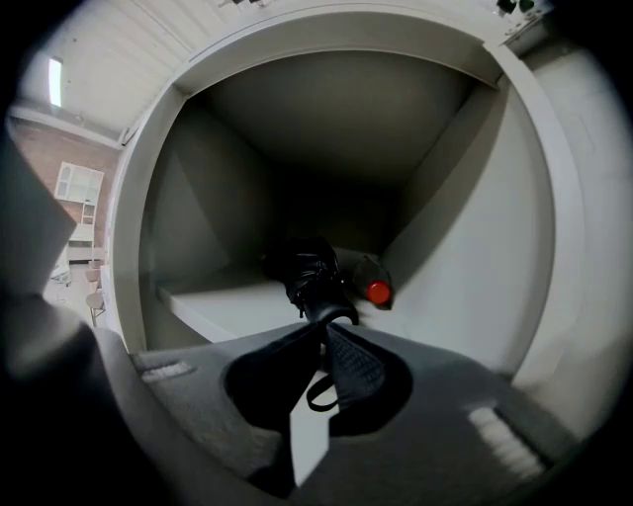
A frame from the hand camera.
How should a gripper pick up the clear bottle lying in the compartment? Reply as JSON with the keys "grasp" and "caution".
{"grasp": "close the jaws gently around the bottle's body or neck", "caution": "avoid crushing it or bumping the compartment walls and the dark object beside it"}
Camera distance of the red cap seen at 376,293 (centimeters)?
19.3 cm
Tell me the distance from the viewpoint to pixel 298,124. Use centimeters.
15.5 cm
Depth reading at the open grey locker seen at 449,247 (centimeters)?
10.4 cm
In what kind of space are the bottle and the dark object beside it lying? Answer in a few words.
Inside an open grey compartment
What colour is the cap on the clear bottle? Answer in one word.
Red
